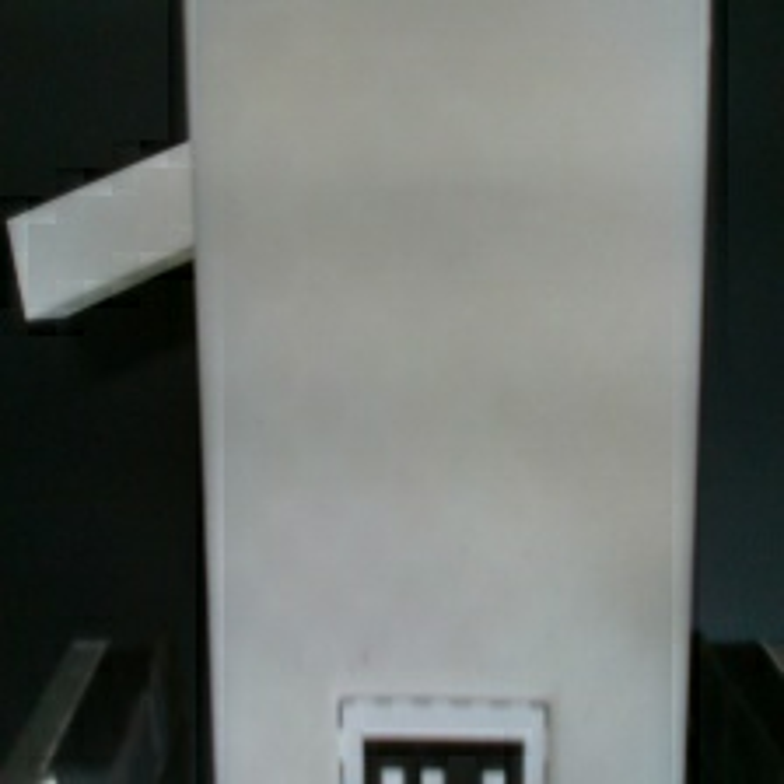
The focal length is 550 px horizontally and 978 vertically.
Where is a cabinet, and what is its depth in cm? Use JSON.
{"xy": [446, 351], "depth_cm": 6.3}
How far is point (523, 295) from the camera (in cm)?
6.2
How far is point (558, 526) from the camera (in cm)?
6.4
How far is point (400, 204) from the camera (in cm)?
6.2
